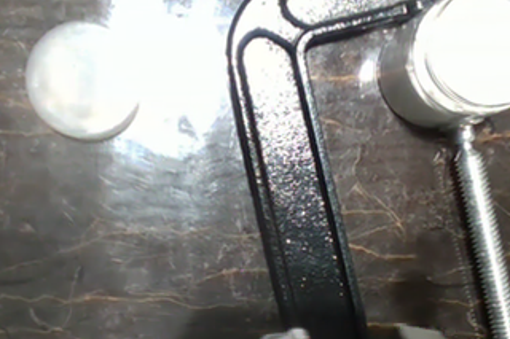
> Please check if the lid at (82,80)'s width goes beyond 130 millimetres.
Nope.
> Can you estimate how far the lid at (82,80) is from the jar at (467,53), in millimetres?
Approximately 204 millimetres.
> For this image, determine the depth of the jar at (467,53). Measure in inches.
Approximately 13.9 inches.
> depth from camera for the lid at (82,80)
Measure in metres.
Approximately 0.402 metres.
